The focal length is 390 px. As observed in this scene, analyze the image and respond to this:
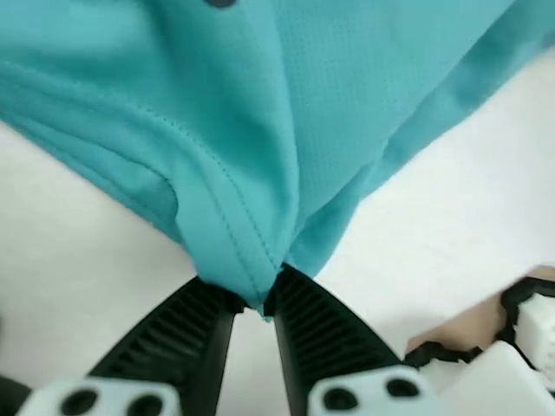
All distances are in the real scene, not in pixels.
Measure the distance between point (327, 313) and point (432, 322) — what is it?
0.104 m

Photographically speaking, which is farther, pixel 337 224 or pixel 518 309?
pixel 518 309

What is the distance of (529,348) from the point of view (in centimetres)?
18.0

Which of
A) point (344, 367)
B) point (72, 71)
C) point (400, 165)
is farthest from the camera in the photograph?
point (400, 165)

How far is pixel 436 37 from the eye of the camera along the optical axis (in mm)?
118

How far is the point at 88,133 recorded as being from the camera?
0.120 metres

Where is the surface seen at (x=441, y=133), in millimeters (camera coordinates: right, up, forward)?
(58, 26, 137)

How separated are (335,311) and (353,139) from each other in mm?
55

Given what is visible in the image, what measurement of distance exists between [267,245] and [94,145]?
2.47 inches

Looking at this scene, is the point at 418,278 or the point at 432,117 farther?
the point at 418,278

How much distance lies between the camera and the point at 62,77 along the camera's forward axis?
0.372 feet

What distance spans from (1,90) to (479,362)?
0.205 metres

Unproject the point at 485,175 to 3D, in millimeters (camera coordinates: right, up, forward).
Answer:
(78, 13, 148)

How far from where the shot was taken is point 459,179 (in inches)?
5.82

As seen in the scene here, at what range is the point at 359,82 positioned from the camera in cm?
12.0

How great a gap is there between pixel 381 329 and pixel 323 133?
104 millimetres

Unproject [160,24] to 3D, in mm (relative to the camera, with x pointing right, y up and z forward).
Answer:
(-32, 51, 110)

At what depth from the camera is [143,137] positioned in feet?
0.401

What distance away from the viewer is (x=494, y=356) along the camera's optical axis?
16.9 centimetres

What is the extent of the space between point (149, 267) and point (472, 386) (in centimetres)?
14.8

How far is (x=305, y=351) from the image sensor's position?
9.1 centimetres

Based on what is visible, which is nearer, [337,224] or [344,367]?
[344,367]

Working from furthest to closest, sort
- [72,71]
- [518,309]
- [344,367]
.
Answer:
1. [518,309]
2. [72,71]
3. [344,367]
